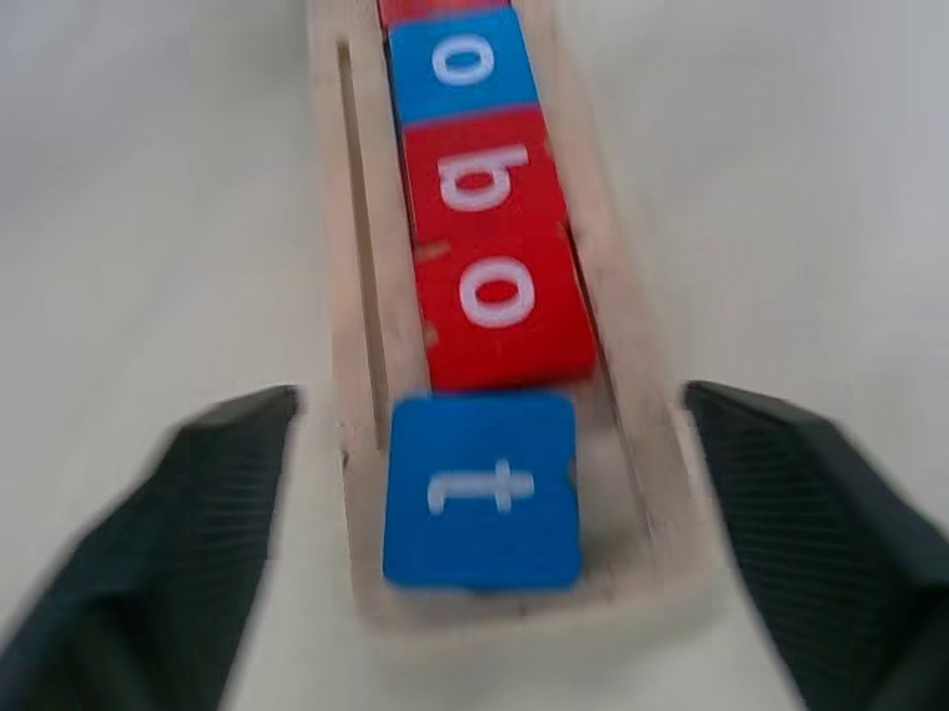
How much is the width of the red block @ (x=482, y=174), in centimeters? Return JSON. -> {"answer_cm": 3.0}
